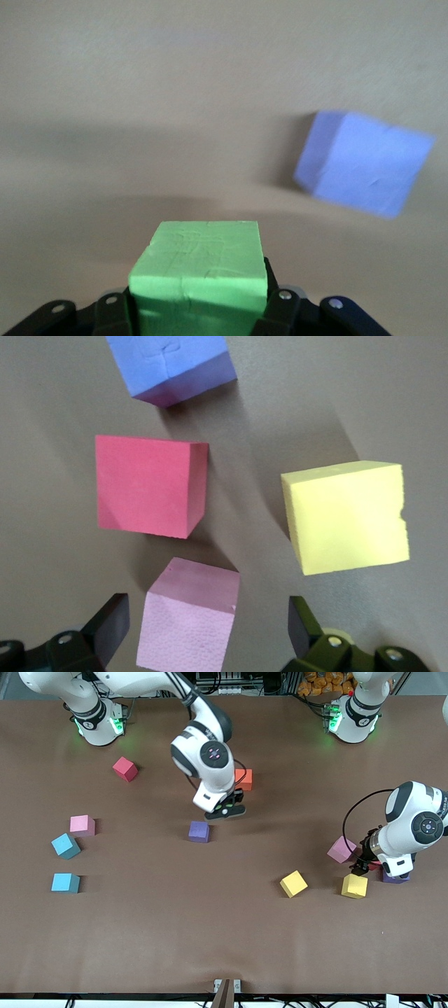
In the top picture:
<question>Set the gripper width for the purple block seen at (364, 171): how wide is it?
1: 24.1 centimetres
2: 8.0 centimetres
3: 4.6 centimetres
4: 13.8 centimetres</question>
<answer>2</answer>
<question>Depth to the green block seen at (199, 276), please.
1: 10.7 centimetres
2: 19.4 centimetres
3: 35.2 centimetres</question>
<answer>1</answer>
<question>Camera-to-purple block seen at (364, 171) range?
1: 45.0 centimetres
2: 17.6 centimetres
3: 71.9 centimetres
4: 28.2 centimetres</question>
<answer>2</answer>
